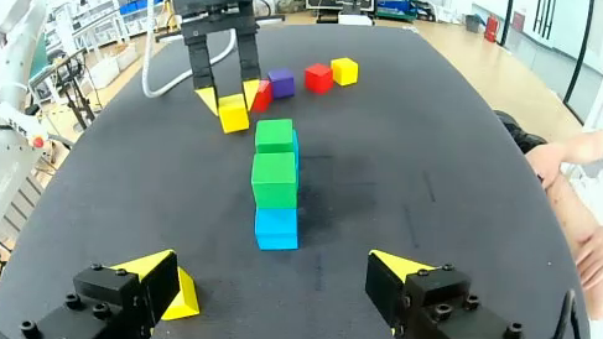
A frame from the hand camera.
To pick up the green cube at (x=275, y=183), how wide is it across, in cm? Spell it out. Three centimetres
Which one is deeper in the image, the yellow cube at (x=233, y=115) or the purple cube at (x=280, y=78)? The purple cube
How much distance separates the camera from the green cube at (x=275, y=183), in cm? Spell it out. Seventeen centimetres
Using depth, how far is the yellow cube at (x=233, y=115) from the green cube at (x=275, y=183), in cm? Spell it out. Fourteen centimetres
